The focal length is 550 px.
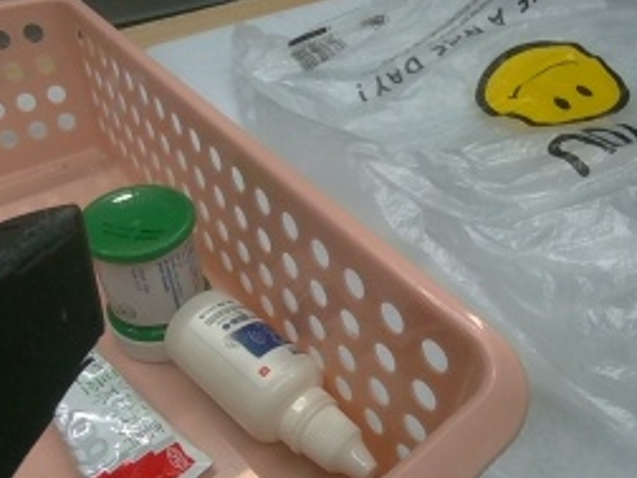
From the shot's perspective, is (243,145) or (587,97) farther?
(587,97)

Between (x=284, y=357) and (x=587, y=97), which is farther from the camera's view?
(x=587, y=97)

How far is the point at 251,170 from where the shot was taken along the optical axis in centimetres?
17.3

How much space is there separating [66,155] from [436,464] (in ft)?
0.92

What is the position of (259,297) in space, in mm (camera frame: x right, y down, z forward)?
(-22, 22, 204)

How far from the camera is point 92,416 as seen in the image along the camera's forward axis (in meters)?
0.18

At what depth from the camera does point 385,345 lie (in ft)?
0.47

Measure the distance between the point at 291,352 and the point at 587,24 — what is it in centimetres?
37.8

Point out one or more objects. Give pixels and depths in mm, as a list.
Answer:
- red-and-white tube (130, 448): 174 mm
- small white dropper bottle (261, 378): 169 mm
- green-capped jar (142, 259): 179 mm
- pink perforated basket (448, 373): 126 mm

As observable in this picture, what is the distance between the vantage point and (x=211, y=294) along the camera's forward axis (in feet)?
0.64

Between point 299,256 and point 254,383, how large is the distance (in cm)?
4.2

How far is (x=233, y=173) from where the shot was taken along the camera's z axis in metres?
0.18

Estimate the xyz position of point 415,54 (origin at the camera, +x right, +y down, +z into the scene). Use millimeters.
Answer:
(68, -128, 381)

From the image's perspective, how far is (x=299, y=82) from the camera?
37.5cm

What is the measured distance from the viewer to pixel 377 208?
27.9 centimetres

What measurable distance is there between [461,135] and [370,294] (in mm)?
211

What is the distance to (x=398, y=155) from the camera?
1.009 ft

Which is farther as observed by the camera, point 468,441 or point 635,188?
point 635,188
